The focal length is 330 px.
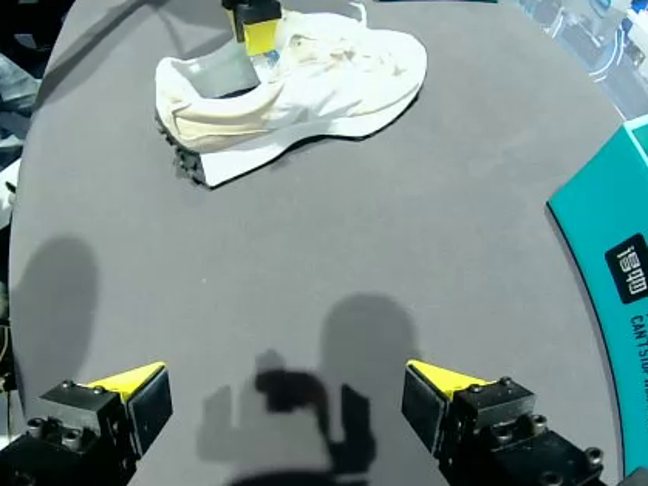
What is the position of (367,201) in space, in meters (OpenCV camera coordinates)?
(0.039, -0.037, 0.294)

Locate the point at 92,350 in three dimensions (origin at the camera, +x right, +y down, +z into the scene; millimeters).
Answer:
(-211, 100, 235)

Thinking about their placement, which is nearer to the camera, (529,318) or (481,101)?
(529,318)

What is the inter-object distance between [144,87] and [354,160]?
0.299 m

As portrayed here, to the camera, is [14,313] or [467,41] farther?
[467,41]

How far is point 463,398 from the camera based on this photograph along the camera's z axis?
76mm

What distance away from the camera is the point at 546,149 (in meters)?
0.329

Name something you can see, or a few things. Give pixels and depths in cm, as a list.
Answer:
- shoe (303, 79): 24.4 cm

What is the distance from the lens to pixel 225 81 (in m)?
0.273

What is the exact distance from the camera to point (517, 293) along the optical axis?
0.869 ft

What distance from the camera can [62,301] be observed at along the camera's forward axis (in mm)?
250

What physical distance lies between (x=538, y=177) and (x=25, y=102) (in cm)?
149.0

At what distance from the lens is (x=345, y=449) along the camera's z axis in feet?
0.711

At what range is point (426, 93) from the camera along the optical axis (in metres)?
0.350

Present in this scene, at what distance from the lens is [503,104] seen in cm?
35.2

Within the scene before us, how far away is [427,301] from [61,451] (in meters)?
0.261

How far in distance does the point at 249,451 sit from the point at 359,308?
14.5 cm

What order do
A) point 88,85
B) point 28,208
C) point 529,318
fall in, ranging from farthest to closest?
point 88,85 > point 28,208 > point 529,318
